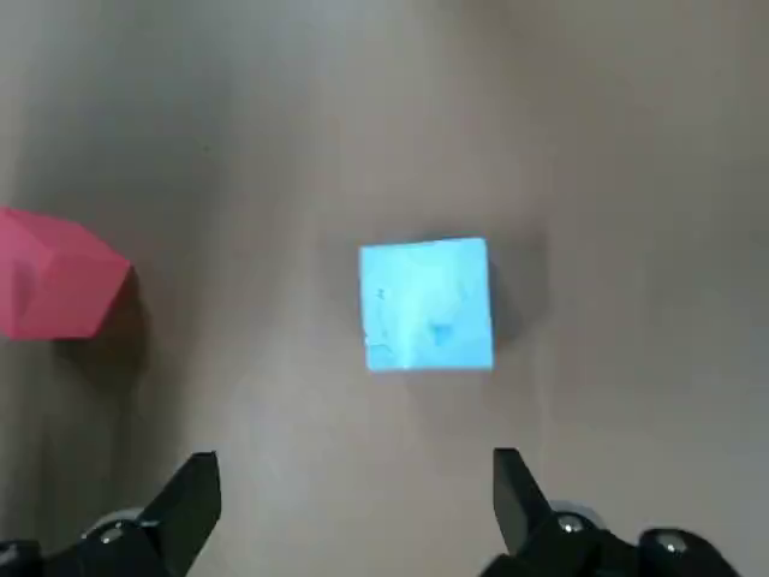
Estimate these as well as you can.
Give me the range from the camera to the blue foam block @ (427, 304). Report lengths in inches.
8.5 inches.
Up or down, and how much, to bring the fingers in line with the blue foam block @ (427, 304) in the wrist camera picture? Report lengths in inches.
Up 1.6 inches.
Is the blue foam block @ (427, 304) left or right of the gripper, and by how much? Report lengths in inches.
Right 1.1 inches.
